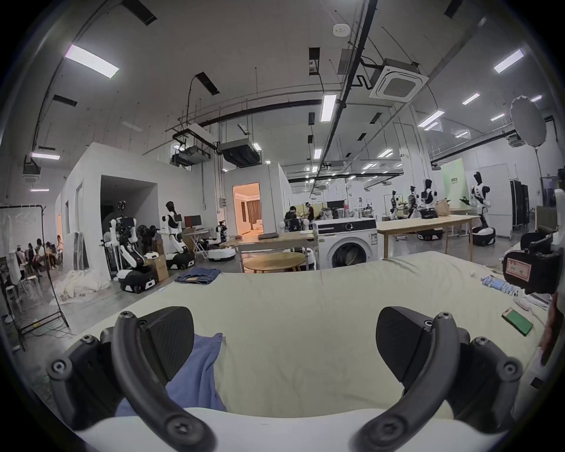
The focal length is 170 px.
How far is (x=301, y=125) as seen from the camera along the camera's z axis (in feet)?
23.317

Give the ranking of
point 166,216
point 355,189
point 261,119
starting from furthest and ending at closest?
point 355,189 → point 261,119 → point 166,216

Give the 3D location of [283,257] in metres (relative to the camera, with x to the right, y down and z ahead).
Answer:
(0.004, 0.389, 2.073)

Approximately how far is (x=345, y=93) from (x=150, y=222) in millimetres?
6307

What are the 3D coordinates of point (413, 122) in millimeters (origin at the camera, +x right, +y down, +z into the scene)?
(5358, -4266, 4627)

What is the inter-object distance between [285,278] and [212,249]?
3.411 m

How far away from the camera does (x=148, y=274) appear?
81.57 inches

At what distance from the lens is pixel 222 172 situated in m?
6.413

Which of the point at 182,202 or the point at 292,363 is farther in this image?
the point at 182,202

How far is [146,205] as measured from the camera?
4.041 metres

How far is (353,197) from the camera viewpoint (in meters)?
8.181

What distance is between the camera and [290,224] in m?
2.949

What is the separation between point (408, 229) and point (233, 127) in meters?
7.766

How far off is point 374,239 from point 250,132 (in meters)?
7.841

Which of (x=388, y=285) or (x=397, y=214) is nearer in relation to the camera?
(x=388, y=285)

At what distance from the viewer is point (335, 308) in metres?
0.591

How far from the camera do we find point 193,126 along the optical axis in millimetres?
3255

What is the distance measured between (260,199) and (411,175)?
619.1 centimetres

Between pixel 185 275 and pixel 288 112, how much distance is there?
721.5 centimetres

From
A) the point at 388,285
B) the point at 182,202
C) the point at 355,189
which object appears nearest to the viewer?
the point at 388,285

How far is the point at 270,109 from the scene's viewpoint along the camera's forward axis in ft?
11.670

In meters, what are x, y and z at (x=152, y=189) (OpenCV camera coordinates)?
(-3.938, -1.133, 4.001)
